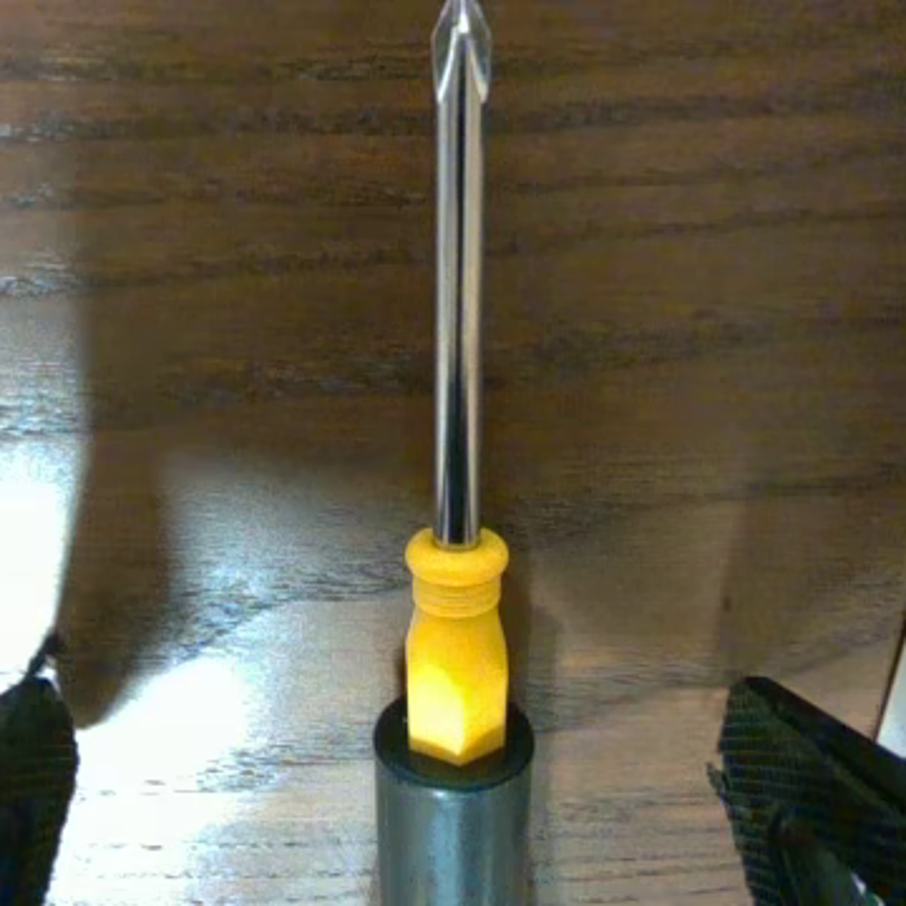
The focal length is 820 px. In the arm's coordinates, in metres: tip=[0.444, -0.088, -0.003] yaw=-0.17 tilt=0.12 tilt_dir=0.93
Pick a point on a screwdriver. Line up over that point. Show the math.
Screwdriver: pixel (451, 731)
Going straight down, the gripper lands at: (388, 749)
Gap right in the image ≈ 0.007 m
Gap up in the image ≈ 0.007 m
Image right, in the arm's axes = (cos(yaw), sin(yaw)) = (cos(-0.17), sin(-0.17)) = (0.986, -0.169)
Image up, in the arm's axes = (-sin(yaw), cos(yaw)) = (0.169, 0.986)
Move = gap right × image right + gap up × image up = 0.007 × (0.986, -0.169) + 0.007 × (0.169, 0.986) = (0.008, 0.006) m
Goal = tip + move = (0.444, -0.088) + (0.008, 0.006) = (0.452, -0.082) m
Distance to move = √(0.008² + 0.006²) = 0.010 m
Lined up already (within 0.02 m)? 0.010 < 0.02, so yes
